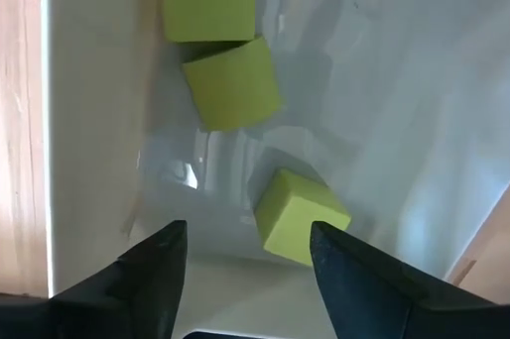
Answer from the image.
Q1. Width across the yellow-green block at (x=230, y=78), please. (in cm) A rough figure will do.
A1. Looks like 3 centimeters.

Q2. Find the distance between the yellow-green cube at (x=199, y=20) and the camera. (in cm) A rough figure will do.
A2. Roughly 10 centimeters.

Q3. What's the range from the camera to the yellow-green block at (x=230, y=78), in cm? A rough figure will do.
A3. Somewhere near 12 centimeters.

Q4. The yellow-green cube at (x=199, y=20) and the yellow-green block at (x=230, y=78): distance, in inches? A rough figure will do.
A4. Straight line: 1 inch.

